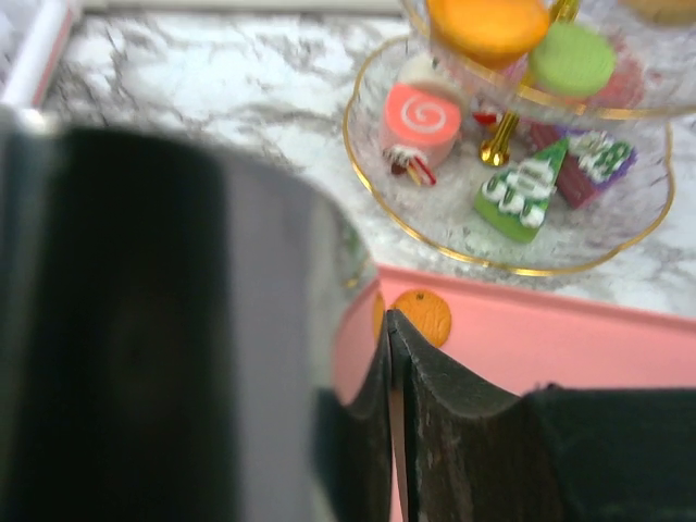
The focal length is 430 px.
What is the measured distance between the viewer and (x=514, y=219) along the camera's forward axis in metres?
0.28

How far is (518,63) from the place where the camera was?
210mm

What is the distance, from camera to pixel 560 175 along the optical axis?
1.044 ft

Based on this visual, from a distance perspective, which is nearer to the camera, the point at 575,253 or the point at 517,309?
the point at 517,309

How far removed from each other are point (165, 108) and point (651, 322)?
0.41 metres

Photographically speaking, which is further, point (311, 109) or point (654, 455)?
point (311, 109)

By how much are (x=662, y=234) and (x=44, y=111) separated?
1.671ft

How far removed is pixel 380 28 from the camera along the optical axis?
1.337 ft

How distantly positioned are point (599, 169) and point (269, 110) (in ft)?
0.85

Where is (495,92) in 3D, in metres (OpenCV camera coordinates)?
(0.065, -0.077, 0.190)

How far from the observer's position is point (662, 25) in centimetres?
23.4

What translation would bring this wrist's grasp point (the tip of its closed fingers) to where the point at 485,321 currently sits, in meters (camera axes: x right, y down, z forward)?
(0.095, 0.018, 0.133)

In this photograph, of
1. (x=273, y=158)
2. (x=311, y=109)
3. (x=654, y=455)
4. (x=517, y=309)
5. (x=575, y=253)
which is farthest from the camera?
(x=311, y=109)

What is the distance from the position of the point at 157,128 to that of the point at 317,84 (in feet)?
0.46

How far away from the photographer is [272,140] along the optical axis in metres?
0.35

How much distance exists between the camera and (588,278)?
300mm

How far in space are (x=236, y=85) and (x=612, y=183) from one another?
0.31 metres

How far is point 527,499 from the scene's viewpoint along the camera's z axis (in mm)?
35

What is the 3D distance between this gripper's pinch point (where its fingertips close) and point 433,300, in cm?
14.6

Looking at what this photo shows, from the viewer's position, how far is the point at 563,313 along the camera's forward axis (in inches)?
11.20

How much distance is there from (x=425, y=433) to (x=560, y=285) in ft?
0.89

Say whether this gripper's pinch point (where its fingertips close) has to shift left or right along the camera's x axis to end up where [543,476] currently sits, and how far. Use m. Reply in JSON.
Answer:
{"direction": "right", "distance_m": 0.020}

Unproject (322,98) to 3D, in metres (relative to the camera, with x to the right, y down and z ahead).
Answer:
(-0.025, -0.144, 0.369)

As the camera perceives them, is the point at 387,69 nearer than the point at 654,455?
No

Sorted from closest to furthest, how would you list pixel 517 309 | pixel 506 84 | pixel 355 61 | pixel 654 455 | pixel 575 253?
pixel 654 455, pixel 506 84, pixel 517 309, pixel 575 253, pixel 355 61

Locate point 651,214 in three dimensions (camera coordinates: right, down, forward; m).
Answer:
(0.229, -0.038, 0.321)

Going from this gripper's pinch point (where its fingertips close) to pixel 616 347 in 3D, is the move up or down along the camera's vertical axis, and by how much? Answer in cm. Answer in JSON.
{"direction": "down", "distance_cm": 3.5}
